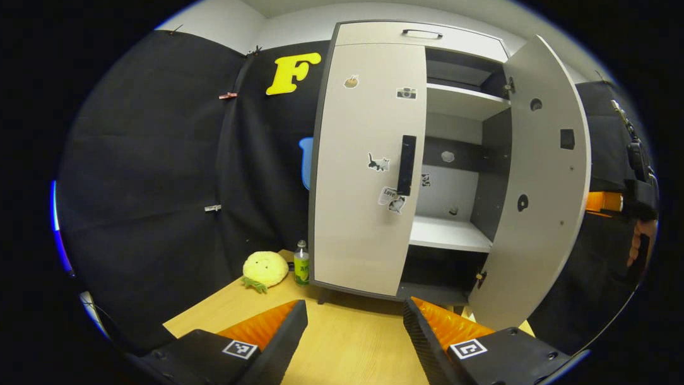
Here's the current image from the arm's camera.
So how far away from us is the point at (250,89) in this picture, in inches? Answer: The depth is 37.6 in.
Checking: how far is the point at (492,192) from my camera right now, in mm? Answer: The depth is 493 mm.
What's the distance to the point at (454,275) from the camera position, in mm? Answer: Somewhere near 592 mm.
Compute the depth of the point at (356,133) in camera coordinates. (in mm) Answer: 471 mm, roughly.
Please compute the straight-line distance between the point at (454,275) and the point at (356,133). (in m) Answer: About 0.637 m apart.
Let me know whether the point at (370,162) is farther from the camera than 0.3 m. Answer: Yes
